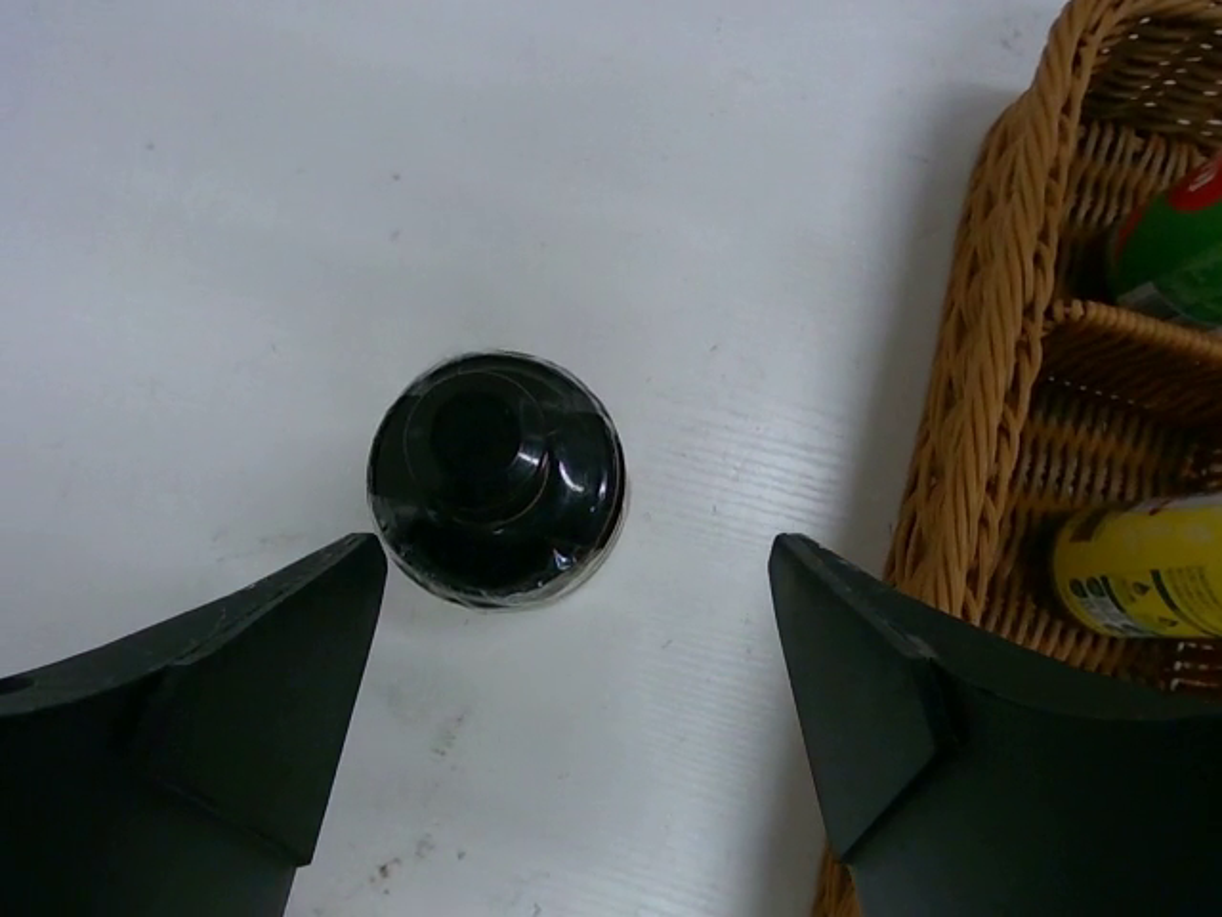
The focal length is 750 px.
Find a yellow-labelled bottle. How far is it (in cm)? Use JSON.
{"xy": [1138, 568], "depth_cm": 21.0}
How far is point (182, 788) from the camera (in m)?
0.080
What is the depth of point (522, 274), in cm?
28.4
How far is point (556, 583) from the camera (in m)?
0.168
